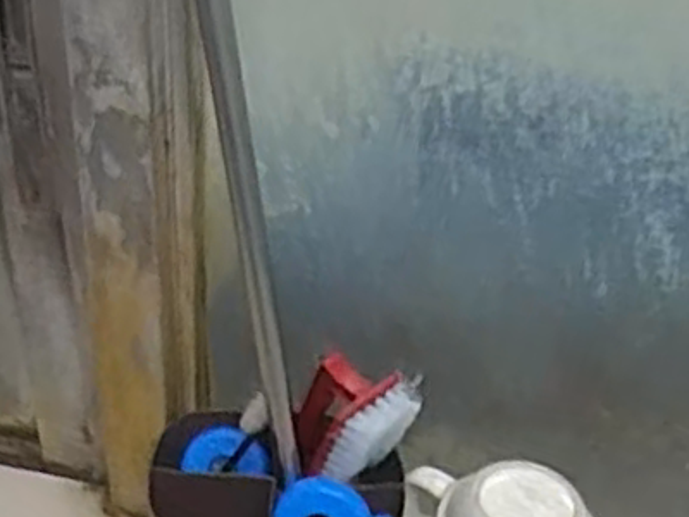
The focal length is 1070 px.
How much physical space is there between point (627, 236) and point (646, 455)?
16.6cm

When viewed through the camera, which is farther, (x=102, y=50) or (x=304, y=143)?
(x=304, y=143)

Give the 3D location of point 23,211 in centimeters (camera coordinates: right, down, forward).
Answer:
(-20.0, -3.0, 64.5)

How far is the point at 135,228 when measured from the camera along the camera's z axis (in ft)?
1.957

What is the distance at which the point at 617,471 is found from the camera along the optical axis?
710mm

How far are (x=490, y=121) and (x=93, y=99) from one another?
20.3 centimetres

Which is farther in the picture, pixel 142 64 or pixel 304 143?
pixel 304 143

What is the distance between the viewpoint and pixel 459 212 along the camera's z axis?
609 millimetres

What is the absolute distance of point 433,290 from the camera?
0.646 meters

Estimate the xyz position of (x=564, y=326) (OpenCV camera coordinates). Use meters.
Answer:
(0.122, 0.041, 0.652)

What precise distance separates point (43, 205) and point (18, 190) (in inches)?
0.72

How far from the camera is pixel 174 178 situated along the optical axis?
1.974ft

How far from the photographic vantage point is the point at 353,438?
633 millimetres

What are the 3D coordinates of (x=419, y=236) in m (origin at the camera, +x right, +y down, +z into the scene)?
(0.038, -0.011, 0.622)

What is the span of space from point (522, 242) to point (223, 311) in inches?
7.44

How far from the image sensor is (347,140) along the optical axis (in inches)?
23.35

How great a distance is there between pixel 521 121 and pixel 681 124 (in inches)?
2.91

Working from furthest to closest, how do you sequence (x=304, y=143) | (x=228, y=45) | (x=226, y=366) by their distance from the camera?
(x=226, y=366)
(x=304, y=143)
(x=228, y=45)

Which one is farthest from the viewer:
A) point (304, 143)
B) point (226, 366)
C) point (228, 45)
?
point (226, 366)

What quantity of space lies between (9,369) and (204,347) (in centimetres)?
16.0

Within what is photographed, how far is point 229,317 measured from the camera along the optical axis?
2.255 ft

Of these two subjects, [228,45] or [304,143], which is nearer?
[228,45]

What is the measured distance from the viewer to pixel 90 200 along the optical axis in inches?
23.21
